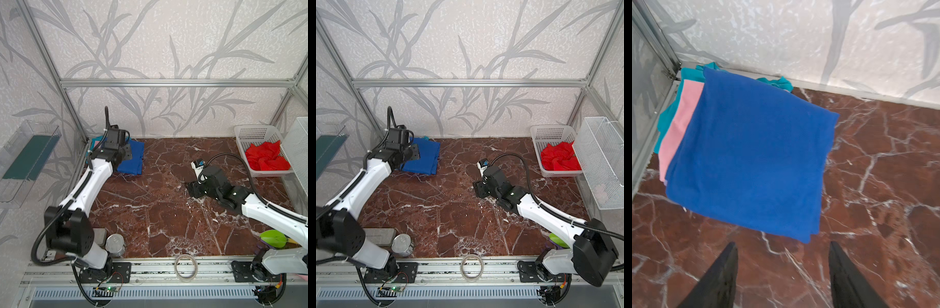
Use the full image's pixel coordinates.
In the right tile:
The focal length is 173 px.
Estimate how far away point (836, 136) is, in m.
0.372
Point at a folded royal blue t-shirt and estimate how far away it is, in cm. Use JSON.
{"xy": [750, 160], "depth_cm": 27.2}
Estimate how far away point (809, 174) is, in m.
0.281
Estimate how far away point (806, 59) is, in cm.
38.9
